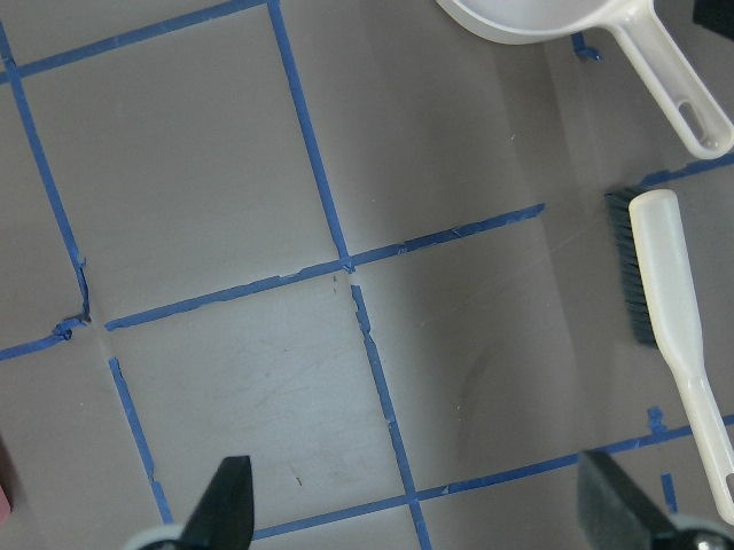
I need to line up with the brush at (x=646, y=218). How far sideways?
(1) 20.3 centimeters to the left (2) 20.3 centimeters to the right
2
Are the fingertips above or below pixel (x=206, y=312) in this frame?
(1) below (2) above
1
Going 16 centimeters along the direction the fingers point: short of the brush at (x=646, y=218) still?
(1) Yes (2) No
1
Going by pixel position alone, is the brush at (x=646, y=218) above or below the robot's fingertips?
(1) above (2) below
1
